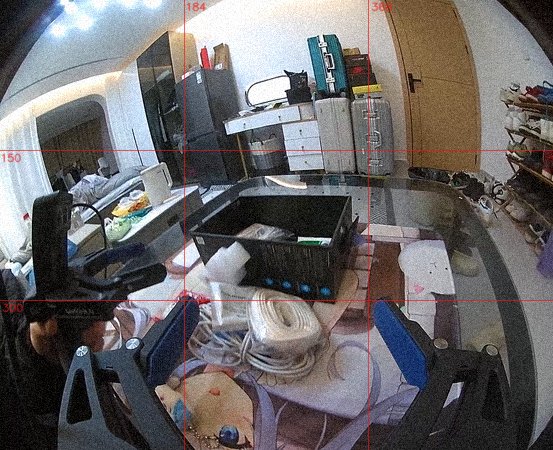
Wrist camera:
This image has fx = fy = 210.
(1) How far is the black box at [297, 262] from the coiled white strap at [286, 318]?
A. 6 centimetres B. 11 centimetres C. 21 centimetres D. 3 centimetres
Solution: A
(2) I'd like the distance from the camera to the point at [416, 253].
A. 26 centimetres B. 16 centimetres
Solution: A
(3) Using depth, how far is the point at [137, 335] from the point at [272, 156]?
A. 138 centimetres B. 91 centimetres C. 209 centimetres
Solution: C
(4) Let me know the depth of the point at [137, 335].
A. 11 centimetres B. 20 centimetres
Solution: B
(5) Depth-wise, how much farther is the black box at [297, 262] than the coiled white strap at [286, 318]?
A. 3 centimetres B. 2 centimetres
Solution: A
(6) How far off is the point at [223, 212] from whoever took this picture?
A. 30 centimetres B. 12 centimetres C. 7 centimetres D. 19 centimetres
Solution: A
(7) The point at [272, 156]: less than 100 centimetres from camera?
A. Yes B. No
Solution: B
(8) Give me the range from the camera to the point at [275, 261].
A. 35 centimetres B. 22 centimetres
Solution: B
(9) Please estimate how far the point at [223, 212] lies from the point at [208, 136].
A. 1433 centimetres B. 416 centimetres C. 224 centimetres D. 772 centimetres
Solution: C
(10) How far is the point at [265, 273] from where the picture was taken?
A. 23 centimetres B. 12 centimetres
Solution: A
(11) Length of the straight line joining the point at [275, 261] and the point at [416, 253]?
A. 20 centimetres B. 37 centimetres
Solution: A
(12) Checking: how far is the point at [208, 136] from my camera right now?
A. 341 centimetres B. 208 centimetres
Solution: B
